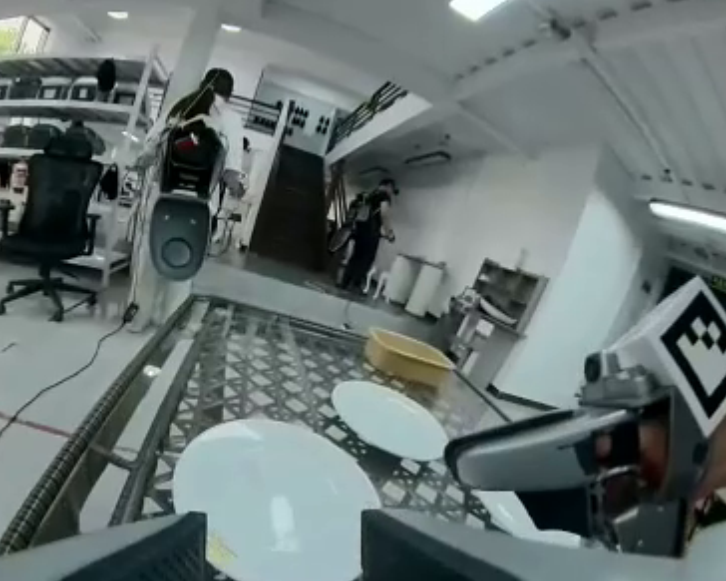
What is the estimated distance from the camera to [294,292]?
315.4cm

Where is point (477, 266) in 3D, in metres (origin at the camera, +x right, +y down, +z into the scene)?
(1.412, -0.321, 3.836)

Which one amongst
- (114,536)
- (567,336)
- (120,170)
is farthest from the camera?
(567,336)

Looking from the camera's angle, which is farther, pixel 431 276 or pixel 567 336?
pixel 431 276

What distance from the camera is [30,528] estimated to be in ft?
0.203

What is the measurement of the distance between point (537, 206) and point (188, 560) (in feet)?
13.222

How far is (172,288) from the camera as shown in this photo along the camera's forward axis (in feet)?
5.016

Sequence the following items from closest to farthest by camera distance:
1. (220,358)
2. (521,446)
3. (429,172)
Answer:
(521,446) < (220,358) < (429,172)

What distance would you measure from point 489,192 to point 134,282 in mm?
4071

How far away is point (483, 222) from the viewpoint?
155.62 inches

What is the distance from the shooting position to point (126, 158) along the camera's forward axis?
1.880m

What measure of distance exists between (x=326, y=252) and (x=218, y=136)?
3.744 metres

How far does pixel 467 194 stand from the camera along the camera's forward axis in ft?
14.200

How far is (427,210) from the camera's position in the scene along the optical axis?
4929 millimetres

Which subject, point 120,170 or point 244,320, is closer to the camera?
point 244,320

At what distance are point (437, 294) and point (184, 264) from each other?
134.57 inches

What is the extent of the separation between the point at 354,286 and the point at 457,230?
5.306 ft

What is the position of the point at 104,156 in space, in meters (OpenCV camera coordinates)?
(-1.830, -1.145, 1.750)

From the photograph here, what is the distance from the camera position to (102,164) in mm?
1614

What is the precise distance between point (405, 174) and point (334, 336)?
5.601 meters

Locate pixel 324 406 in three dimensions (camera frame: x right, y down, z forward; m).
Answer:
(-0.045, 0.142, 0.351)

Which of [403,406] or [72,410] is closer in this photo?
[403,406]

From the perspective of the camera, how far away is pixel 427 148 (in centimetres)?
486.1
